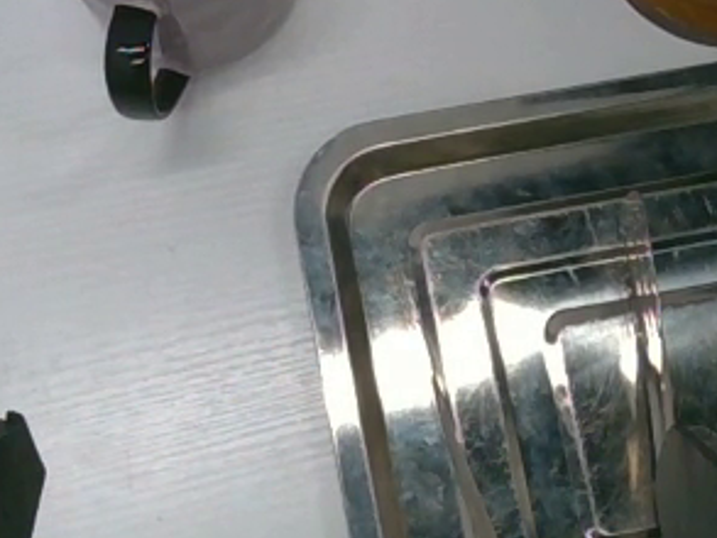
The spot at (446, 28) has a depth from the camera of 428 mm.
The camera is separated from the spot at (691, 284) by 404 mm.
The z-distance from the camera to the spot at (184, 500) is 394 mm.
